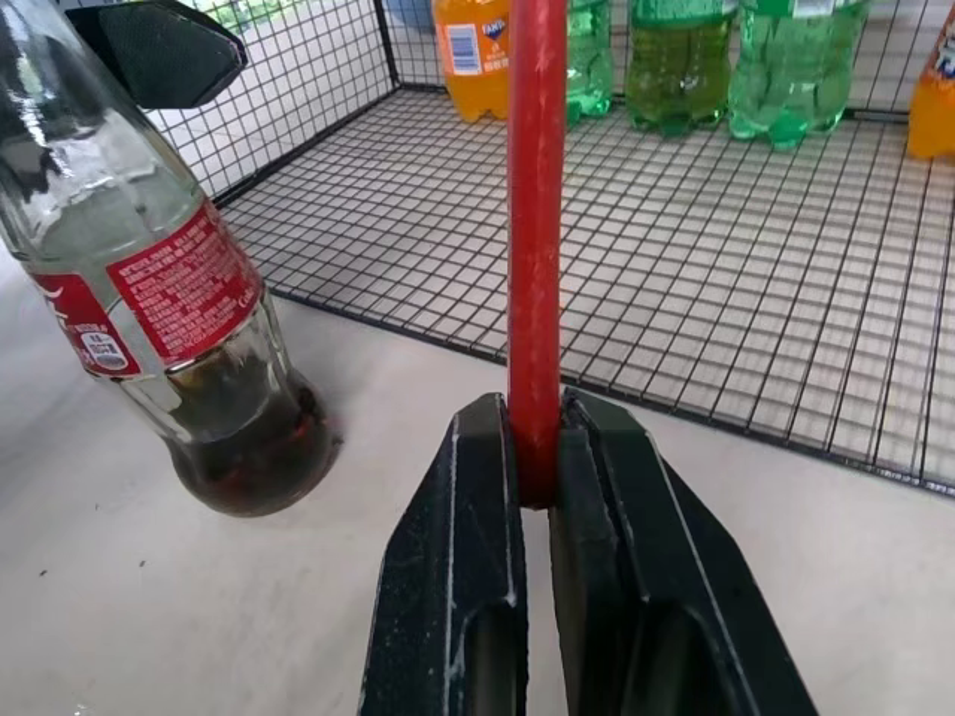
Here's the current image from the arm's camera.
The estimated width of the red label at (190,290) is 37 mm.
The distance between the camera and the red label at (190,290) comes out to 166 mm.
